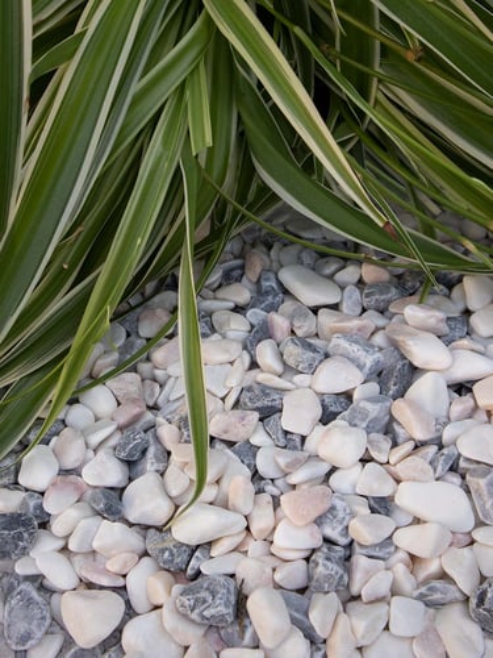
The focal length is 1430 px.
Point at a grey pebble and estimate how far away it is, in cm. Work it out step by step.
Position in the image: (209, 600)
Edge pixels: (176, 603), (237, 596)
Size in pixels = √((237 − 176)² + (603 − 596)²) = 61 px
Physical size ≈ 3.0 cm
Distance from the camera = focal length × physical size ÷ size in pixels = 1430 × 3.0 ÷ 61 = 70.3 cm
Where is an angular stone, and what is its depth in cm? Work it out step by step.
Position in the image: (437, 503)
Edge pixels: (397, 488), (473, 517)
Size in pixels = √((473 − 397)² + (517 − 488)²) = 81 px
Physical size ≈ 4.2 cm
Distance from the camera = focal length × physical size ÷ size in pixels = 1430 × 4.2 ÷ 81 = 74.1 cm
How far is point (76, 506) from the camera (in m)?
0.753
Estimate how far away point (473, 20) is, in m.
0.814
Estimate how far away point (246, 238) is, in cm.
91.4
